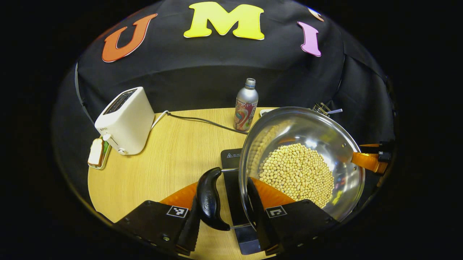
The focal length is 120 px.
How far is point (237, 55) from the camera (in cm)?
40.8
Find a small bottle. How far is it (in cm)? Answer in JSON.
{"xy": [248, 96], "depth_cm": 28.3}
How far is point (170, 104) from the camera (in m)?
0.507
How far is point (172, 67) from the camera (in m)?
0.381
